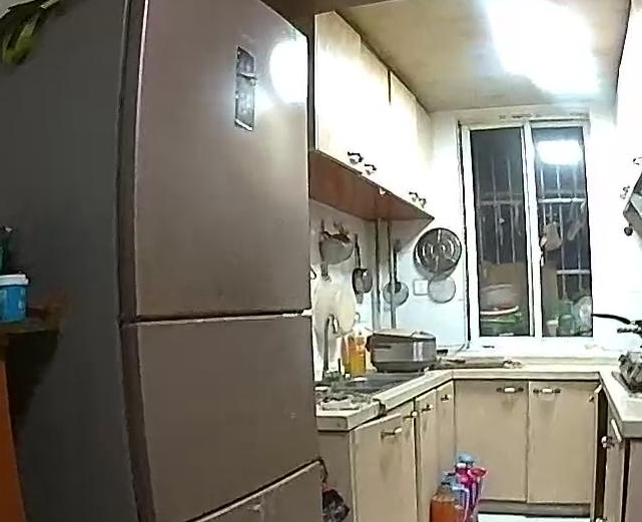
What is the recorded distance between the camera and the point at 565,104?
343.4 centimetres

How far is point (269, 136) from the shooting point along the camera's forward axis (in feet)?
4.374

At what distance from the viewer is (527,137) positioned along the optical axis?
3583 millimetres

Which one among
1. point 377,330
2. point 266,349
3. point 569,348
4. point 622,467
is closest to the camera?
point 266,349

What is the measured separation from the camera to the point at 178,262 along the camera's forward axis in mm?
1049

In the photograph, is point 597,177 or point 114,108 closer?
point 114,108

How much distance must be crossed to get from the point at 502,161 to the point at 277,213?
263.4 cm

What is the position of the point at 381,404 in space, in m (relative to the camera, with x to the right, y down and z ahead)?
(0.207, 0.493, 2.076)

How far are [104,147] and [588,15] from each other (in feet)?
7.031

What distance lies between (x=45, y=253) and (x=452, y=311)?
2.832 meters

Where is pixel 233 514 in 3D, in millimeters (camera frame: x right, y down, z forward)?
(-174, 472, 1091)

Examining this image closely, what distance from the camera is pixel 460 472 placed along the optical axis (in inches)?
111.45

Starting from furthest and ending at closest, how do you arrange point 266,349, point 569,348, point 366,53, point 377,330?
point 377,330
point 569,348
point 366,53
point 266,349

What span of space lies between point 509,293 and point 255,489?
2.719 m

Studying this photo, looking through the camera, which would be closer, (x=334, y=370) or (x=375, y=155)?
(x=375, y=155)

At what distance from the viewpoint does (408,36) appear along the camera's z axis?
2703 mm

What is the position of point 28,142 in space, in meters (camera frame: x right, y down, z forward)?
(-0.591, -0.269, 1.144)

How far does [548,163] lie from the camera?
11.616 ft

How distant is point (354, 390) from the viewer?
7.812ft

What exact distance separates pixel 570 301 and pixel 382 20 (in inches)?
77.16

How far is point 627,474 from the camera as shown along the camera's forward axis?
4.838 feet

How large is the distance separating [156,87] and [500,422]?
259.0cm

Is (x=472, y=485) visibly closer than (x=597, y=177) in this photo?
Yes
